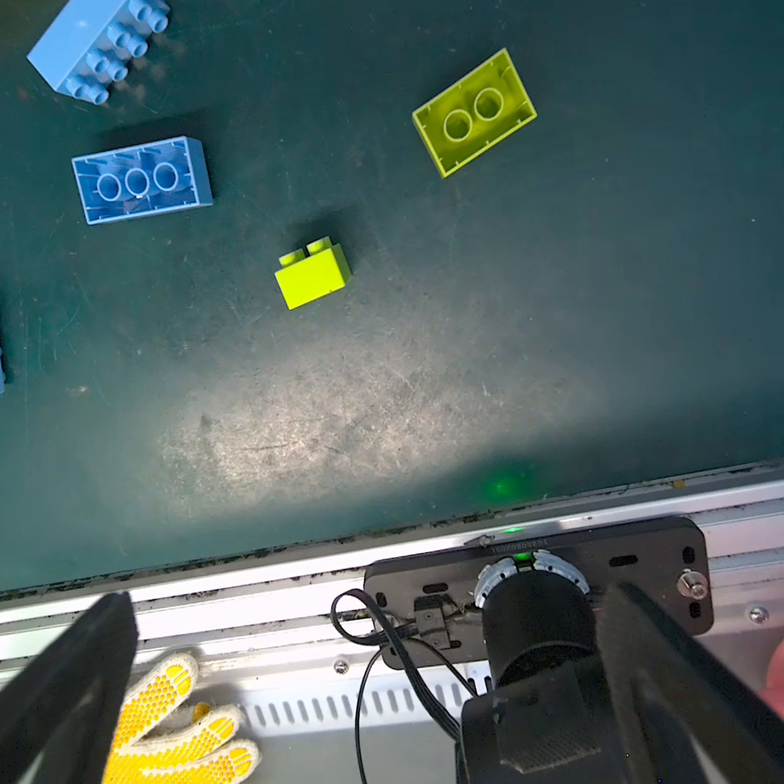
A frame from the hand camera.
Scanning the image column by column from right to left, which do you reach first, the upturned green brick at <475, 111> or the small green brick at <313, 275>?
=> the upturned green brick
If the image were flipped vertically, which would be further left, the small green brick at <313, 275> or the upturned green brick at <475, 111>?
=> the small green brick
